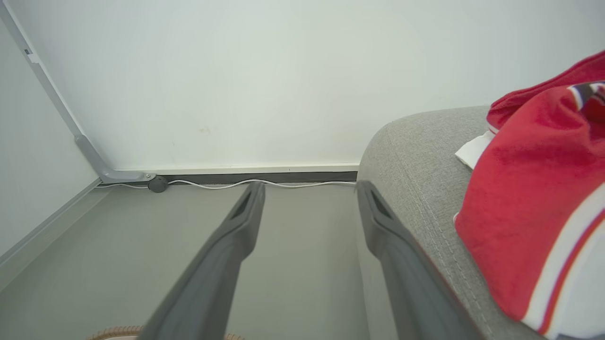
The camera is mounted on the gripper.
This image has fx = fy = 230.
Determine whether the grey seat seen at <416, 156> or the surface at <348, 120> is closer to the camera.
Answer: The grey seat seen at <416, 156>
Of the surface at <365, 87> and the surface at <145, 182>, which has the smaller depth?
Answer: The surface at <365, 87>
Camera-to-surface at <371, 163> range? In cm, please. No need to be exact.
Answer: 35 centimetres
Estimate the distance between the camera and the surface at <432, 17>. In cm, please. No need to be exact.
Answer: 49 centimetres
